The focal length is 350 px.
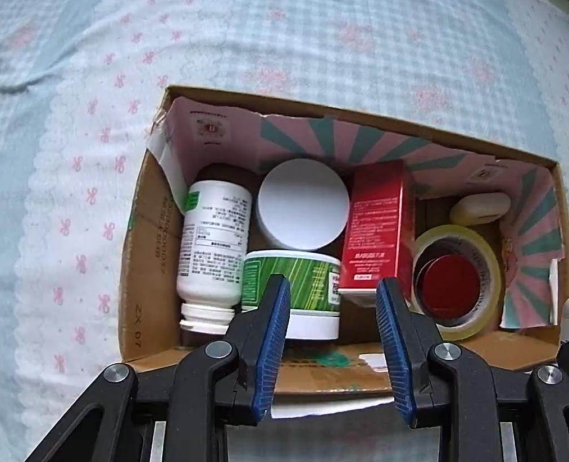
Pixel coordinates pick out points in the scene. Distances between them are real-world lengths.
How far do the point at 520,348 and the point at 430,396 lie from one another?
0.213 metres

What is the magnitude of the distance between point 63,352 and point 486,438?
306 millimetres

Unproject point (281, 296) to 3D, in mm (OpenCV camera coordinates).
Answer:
(-1, 21, 108)

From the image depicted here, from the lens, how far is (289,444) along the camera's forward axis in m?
0.245

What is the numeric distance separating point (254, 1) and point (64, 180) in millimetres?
280

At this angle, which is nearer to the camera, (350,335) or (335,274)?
(335,274)

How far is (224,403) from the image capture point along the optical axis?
2.72 inches

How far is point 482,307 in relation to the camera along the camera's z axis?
0.803 ft

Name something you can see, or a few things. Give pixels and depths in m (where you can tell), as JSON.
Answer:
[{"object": "cardboard box", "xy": [131, 248], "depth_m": 0.177}, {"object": "green jar", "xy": [297, 288]}, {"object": "tape roll", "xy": [452, 282], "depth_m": 0.249}, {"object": "red carton", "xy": [376, 238], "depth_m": 0.227}, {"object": "white bottle", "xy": [214, 242], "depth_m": 0.228}, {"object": "blue checked sheet", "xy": [333, 23], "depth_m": 0.336}]

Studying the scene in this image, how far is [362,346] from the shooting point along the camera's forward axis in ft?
0.807

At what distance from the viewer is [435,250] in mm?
258

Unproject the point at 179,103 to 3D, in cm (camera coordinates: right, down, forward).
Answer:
(-6.9, -7.9, 20.5)

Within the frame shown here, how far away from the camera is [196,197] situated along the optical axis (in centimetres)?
23.7

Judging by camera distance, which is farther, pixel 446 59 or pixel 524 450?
pixel 446 59

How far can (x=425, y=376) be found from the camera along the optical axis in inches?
2.81

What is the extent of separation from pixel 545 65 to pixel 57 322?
2.248 ft

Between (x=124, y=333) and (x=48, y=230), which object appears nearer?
(x=124, y=333)

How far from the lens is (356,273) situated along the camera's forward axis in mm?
224
